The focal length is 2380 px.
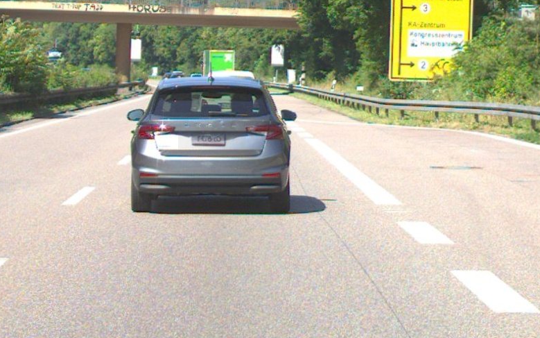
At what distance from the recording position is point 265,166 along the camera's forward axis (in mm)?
23769

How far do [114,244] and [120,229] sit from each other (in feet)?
6.92

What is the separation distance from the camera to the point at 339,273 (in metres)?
17.9

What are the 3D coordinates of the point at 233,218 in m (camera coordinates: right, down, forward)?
(-0.38, 0.50, 24.46)

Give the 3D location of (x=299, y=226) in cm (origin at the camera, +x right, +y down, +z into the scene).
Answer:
(28, 56, 2319)

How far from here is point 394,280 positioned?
17540mm

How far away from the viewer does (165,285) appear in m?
16.9

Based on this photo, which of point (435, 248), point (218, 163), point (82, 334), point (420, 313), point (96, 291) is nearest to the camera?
point (82, 334)

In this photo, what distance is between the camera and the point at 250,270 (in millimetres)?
18311

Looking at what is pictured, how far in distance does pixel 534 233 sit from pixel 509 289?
5.72 meters

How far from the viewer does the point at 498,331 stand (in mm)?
14164

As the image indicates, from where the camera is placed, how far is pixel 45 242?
20.8 metres

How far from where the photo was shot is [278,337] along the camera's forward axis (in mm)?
13765

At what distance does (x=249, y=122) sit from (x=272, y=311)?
8.55m

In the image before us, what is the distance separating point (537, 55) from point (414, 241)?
5000 cm

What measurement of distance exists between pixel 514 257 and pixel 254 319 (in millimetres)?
5186

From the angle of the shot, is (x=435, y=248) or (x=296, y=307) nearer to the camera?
(x=296, y=307)

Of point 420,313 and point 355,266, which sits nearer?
point 420,313

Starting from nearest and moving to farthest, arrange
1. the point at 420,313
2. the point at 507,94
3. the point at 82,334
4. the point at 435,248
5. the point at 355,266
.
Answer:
the point at 82,334
the point at 420,313
the point at 355,266
the point at 435,248
the point at 507,94

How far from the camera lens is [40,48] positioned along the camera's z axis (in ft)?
251

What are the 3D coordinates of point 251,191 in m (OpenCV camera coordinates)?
(-0.18, 0.22, 23.89)

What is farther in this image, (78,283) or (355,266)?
(355,266)

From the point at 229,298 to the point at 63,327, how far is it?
1.95m
